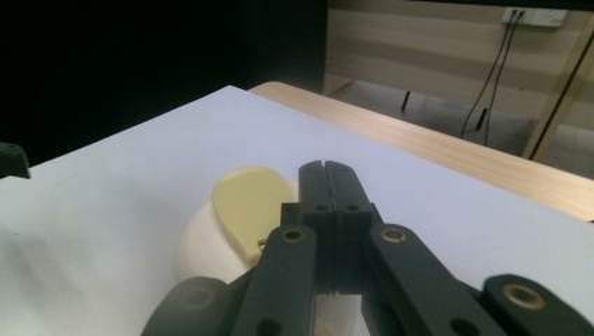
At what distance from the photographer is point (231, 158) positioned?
1.238 feet

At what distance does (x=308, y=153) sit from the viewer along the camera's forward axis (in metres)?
0.376

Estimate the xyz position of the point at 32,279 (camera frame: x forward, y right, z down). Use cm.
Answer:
(25.3, -22.0, 9.4)

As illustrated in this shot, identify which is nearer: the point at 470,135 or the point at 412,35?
the point at 412,35

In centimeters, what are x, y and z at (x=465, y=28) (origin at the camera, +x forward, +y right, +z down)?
(118.8, 66.6, -54.6)

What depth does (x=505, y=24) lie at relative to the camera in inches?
43.57

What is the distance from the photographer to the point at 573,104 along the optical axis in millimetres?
1125

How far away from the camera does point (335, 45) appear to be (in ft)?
5.224

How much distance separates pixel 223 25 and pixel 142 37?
0.806ft

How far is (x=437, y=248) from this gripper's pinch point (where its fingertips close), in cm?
18.7

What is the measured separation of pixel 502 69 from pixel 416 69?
1.093 feet

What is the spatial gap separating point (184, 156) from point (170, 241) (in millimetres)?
141

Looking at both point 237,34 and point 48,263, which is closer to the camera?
point 48,263

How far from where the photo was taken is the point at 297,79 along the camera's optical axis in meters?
1.227

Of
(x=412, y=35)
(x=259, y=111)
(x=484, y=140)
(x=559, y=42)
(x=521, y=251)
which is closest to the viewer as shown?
(x=521, y=251)

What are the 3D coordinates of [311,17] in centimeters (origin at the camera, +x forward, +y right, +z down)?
(117.2, 5.9, -58.0)

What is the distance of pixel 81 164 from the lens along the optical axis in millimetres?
389

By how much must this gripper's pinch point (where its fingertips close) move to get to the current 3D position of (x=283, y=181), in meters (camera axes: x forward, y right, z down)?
(0.028, -0.015, 0.000)

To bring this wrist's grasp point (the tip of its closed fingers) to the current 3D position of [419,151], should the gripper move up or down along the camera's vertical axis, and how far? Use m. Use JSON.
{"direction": "up", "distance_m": 0.027}

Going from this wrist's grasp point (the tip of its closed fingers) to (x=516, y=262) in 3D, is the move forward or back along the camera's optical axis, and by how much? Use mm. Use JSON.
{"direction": "forward", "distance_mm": 124}

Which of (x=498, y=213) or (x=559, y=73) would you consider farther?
(x=559, y=73)

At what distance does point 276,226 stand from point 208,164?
0.917 ft

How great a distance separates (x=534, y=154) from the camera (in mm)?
1294

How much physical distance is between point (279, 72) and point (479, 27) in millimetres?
789

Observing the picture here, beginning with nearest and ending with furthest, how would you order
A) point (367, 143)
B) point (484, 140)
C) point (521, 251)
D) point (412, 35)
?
1. point (521, 251)
2. point (367, 143)
3. point (412, 35)
4. point (484, 140)

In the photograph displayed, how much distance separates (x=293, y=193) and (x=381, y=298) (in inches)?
2.68

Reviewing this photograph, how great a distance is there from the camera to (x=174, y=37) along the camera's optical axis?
30.02 inches
